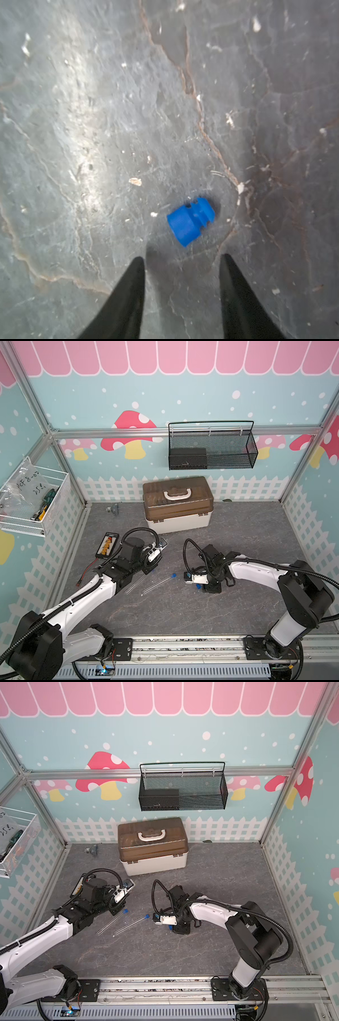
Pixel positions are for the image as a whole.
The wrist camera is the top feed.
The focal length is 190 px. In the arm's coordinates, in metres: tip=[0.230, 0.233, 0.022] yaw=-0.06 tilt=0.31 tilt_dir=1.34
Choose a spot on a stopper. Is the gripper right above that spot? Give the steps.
Stopper: pixel (189, 221)
Going straight down, the gripper lands at: (179, 257)
Gap right in the picture ≈ 0.005 m
Gap up in the picture ≈ 0.023 m
Picture right, in the arm's axes = (cos(yaw), sin(yaw)) = (cos(-0.06), sin(-0.06)) = (0.998, -0.060)
Picture up, in the arm's axes = (-sin(yaw), cos(yaw)) = (0.060, 0.998)
Move = gap right × picture right + gap up × picture up = 0.005 × (0.998, -0.060) + 0.023 × (0.060, 0.998) = (0.006, 0.023) m
New position = tip + move = (0.230, 0.233) + (0.006, 0.023) = (0.236, 0.256) m
Distance to move = √(0.006² + 0.023²) = 0.024 m
Lined up (within 0.02 m)? 0.024 ≥ 0.02, so no
